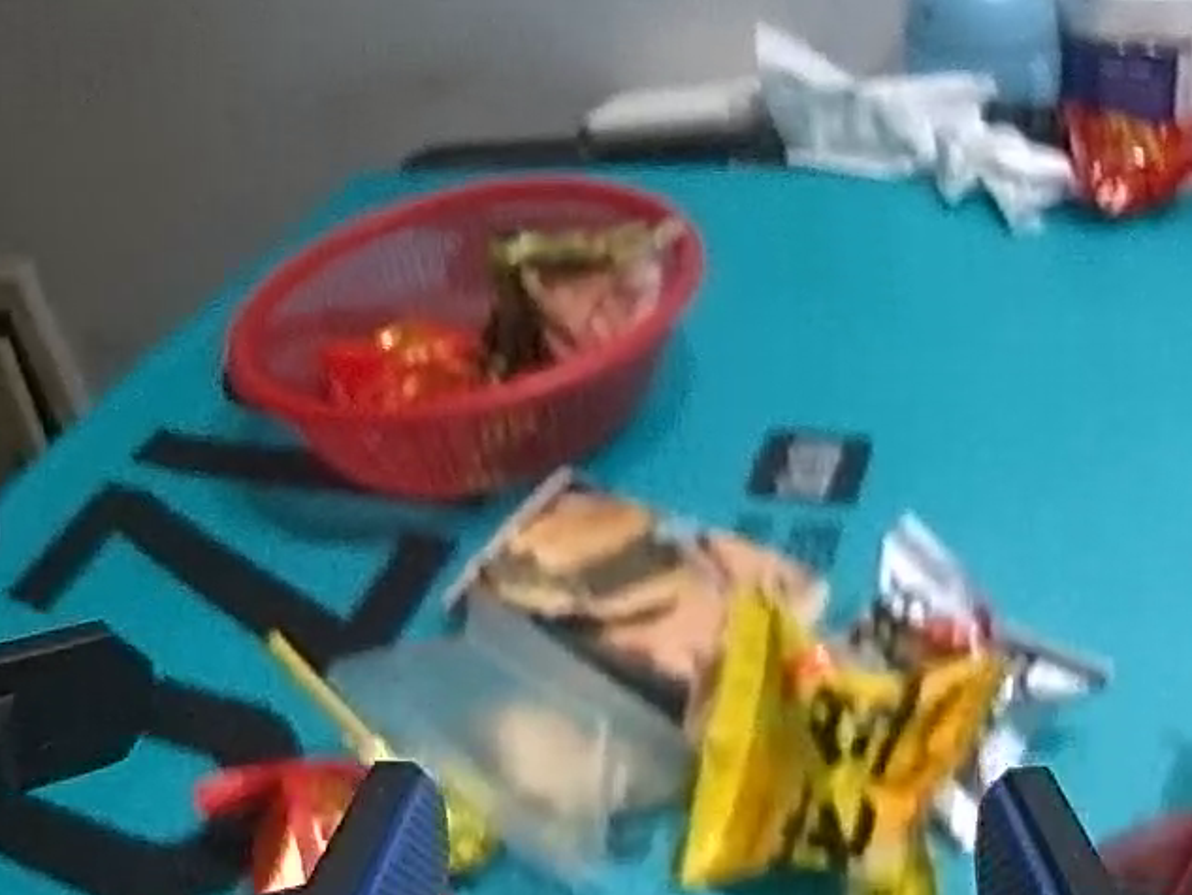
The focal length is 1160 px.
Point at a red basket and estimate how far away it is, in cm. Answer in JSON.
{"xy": [417, 255], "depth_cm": 49.0}
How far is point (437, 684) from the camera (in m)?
0.281
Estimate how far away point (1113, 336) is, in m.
0.443
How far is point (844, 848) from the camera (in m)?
0.249
